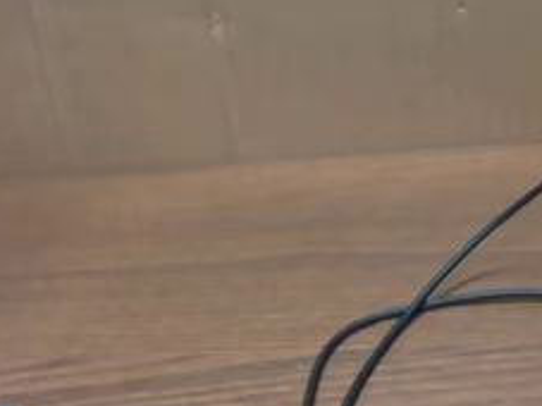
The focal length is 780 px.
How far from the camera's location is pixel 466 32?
0.582m

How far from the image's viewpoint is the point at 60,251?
1.884 feet

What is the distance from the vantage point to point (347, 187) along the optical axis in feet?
1.948

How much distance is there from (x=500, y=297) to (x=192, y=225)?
0.788ft

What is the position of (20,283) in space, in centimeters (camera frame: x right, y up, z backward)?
(-16.3, -5.2, -54.5)

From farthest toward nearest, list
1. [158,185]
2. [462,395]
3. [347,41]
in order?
[158,185] > [347,41] > [462,395]

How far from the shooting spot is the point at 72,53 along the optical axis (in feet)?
2.163

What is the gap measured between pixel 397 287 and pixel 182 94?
0.928 ft

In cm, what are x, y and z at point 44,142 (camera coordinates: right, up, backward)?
(-19.2, 5.4, -70.3)

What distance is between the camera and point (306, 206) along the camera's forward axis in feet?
1.889

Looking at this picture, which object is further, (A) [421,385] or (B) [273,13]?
(B) [273,13]

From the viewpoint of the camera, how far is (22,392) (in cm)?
43.7

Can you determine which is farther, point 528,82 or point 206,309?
point 528,82

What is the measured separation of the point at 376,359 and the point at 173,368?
0.360 ft

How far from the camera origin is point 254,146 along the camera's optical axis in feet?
2.178

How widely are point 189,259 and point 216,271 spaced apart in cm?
3.0

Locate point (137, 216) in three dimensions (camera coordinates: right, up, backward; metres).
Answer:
(-0.098, -0.009, -0.606)

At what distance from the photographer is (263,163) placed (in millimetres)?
657

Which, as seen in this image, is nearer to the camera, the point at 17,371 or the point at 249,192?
the point at 17,371

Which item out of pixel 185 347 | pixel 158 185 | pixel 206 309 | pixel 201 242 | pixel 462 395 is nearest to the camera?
pixel 462 395

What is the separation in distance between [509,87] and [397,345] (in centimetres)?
27.4

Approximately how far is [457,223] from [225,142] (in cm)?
23.2

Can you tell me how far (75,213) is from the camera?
24.76 inches
